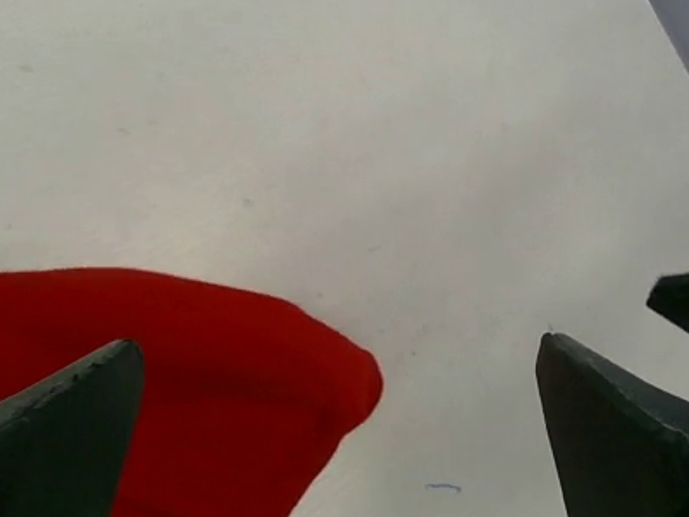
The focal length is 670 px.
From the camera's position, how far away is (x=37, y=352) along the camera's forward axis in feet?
0.895

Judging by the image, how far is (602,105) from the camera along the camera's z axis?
535 mm

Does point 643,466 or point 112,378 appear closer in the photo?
point 643,466

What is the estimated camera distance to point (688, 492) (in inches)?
3.16

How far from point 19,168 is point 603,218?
1.298 feet

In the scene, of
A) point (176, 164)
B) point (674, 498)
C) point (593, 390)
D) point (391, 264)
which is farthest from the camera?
point (391, 264)

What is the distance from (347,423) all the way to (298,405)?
22 millimetres

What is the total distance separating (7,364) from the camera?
0.876ft

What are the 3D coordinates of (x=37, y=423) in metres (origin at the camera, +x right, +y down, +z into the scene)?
(-0.046, 0.025, 0.103)

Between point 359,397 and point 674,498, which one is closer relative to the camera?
point 674,498

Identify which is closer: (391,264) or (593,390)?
(593,390)

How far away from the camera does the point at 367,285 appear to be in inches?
15.60

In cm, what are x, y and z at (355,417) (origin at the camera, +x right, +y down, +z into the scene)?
(0.5, 6.8, 29.1)

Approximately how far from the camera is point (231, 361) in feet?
0.958

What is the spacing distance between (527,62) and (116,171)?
322 mm

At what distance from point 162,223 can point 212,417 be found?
0.361 ft

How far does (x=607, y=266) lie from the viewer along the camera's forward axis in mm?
491

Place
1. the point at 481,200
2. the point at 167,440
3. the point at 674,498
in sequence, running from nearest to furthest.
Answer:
1. the point at 674,498
2. the point at 167,440
3. the point at 481,200

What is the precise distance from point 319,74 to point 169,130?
105 mm

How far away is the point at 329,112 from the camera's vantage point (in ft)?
1.359

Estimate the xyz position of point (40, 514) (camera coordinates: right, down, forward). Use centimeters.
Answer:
(-4.6, 3.8, 10.4)

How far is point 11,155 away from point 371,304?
203 millimetres

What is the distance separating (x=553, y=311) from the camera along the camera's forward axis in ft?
1.499
